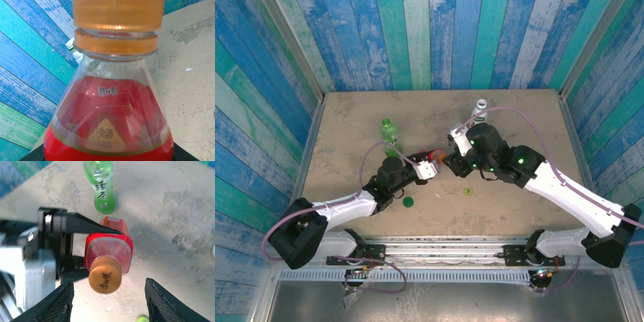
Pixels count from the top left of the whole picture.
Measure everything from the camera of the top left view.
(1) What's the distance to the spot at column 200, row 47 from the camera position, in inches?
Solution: About 13 in from the camera.
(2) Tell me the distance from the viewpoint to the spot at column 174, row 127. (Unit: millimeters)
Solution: Roughly 241 mm from the viewpoint.
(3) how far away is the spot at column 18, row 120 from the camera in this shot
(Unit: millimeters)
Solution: Somewhere near 480 mm.
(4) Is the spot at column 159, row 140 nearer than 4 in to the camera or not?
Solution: Yep
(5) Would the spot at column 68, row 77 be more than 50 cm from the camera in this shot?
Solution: Yep
